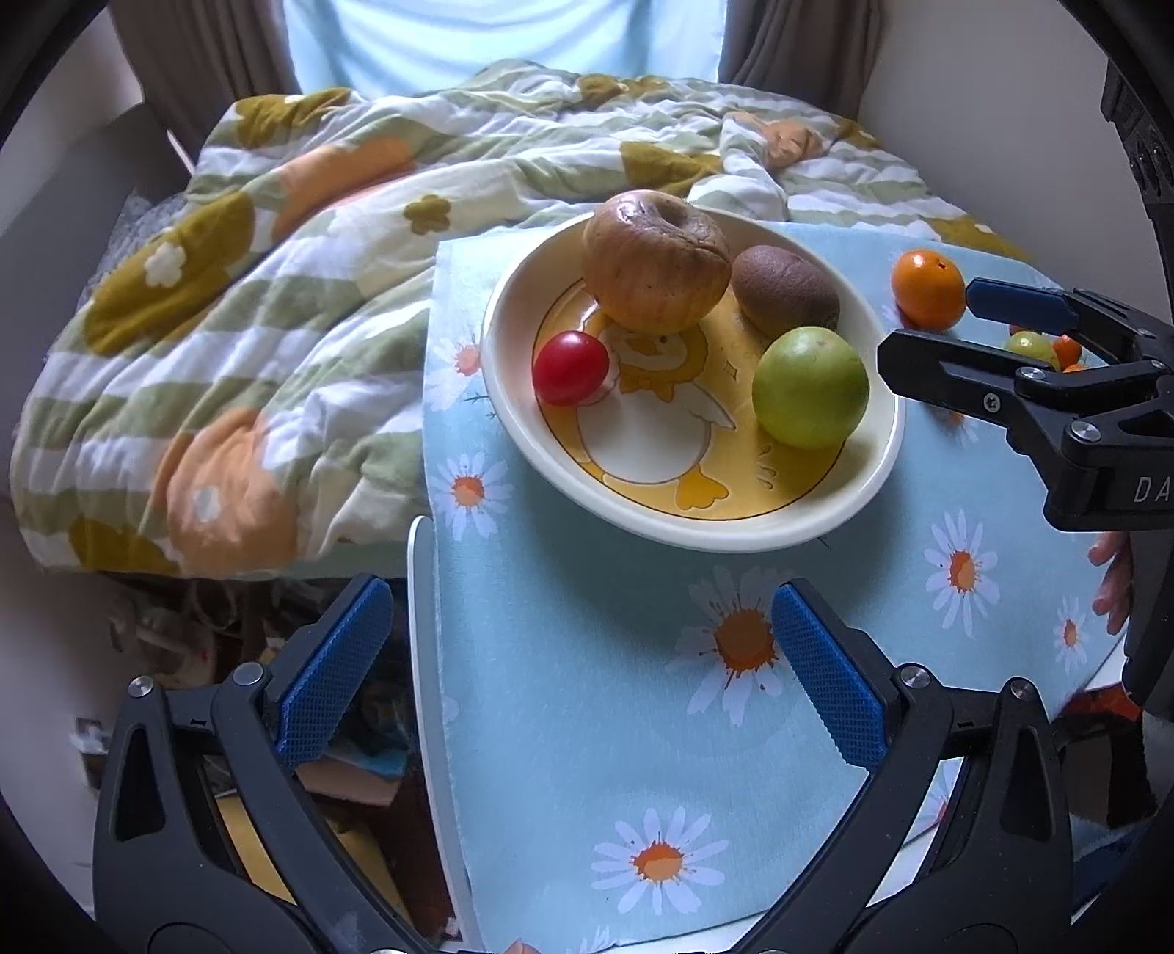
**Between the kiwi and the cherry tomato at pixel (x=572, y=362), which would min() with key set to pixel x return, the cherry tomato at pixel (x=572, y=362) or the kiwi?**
the cherry tomato

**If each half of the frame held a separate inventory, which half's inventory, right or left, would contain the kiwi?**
right

